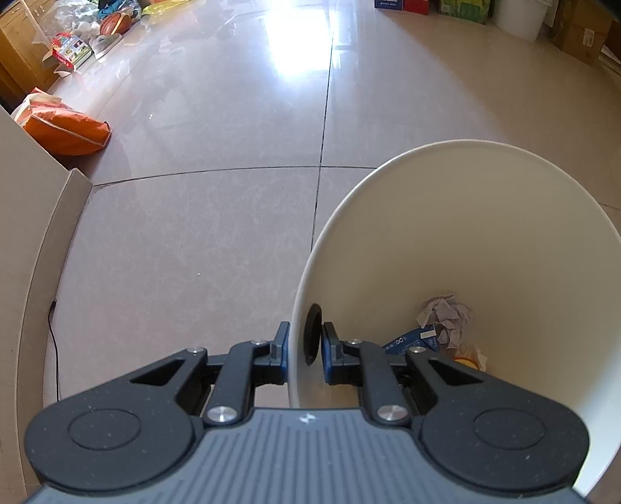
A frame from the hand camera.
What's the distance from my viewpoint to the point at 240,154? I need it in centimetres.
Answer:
about 47.8 cm
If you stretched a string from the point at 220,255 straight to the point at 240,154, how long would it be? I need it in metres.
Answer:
about 0.193 m
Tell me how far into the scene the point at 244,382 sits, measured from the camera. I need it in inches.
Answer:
about 3.0 in
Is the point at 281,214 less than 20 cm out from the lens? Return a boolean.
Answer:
false
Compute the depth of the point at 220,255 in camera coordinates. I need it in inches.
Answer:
about 16.1 in
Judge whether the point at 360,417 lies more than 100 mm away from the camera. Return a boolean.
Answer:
false
